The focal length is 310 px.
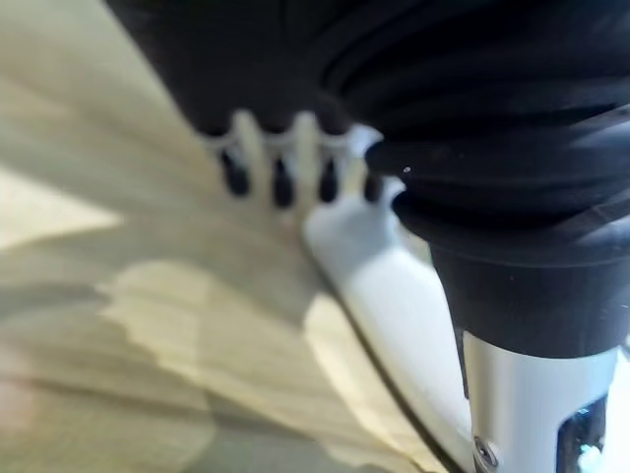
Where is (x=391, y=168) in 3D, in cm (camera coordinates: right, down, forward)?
(1.6, -2.0, 7.2)

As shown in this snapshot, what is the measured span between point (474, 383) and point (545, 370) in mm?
22

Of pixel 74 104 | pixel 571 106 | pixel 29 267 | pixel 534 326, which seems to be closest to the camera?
pixel 571 106

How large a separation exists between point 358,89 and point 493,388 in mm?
91

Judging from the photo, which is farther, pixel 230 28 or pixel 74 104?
pixel 74 104

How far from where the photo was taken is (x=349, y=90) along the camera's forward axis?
0.069 meters

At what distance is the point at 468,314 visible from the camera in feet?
0.287

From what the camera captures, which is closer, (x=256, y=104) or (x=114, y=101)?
(x=256, y=104)

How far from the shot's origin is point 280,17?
0.207 ft

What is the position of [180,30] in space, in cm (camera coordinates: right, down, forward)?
(-3.2, -5.1, 7.0)

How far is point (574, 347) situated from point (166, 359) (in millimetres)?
139

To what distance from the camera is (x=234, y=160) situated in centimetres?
13.8

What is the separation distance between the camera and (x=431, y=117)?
6.1 centimetres

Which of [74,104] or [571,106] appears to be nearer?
[571,106]

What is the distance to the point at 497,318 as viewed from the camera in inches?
3.20

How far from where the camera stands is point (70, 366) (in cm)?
10.9

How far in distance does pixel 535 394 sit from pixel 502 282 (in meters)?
0.037

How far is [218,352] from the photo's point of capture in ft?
0.467

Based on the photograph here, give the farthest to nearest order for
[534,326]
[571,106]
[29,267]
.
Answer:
1. [29,267]
2. [534,326]
3. [571,106]

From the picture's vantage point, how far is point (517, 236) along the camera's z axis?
6.1 cm

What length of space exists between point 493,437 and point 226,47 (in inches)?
5.54

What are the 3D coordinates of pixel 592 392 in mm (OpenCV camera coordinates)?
(74, 38, 84)
